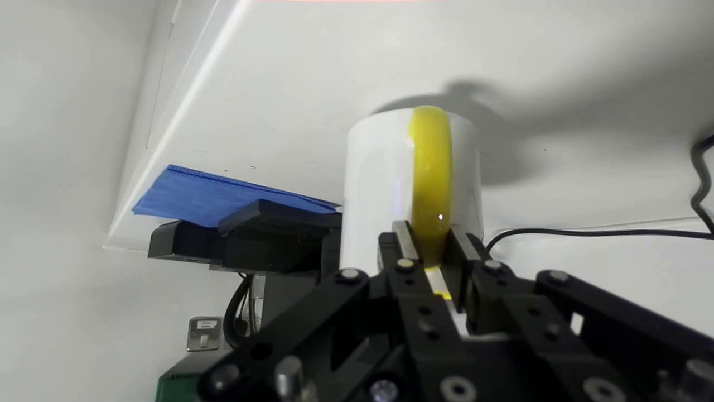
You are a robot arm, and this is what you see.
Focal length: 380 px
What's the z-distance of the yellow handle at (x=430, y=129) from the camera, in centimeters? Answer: Somewhere near 16.7 centimeters.
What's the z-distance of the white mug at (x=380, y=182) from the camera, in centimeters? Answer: Somewhere near 18.8 centimeters.
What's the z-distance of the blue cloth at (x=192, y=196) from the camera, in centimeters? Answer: Somewhere near 45.4 centimeters.
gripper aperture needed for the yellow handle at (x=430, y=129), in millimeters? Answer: I'd estimate 16 millimeters.
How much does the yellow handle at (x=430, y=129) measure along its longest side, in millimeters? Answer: Approximately 73 millimeters.
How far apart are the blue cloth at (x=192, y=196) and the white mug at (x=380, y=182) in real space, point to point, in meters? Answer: My estimate is 0.335 meters.
